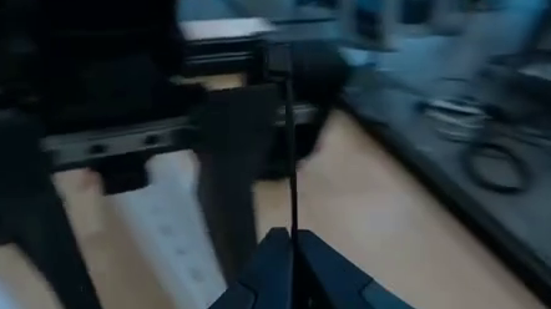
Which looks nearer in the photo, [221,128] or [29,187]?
[29,187]

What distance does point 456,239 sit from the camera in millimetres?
366

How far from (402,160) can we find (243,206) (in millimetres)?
329

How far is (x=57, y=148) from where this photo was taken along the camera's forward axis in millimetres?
130

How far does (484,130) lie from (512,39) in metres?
1.469

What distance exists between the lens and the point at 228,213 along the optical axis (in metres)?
0.147

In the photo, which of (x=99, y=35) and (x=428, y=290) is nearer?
(x=99, y=35)

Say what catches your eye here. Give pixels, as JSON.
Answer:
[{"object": "ziptie", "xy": [288, 140]}]

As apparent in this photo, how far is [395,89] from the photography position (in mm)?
2316

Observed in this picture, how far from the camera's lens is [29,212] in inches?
4.85

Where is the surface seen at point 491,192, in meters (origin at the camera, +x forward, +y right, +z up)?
(1.747, 0.904, -0.162)

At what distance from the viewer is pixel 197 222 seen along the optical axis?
32.7 cm

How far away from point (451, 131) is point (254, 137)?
2.119 metres

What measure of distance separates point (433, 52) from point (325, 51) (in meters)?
2.897

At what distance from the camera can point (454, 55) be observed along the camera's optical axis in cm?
281.7

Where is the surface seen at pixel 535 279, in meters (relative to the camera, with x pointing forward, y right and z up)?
(0.334, 0.210, -0.102)

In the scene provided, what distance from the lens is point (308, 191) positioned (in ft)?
1.270

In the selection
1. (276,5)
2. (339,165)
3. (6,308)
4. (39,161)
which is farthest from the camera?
(276,5)
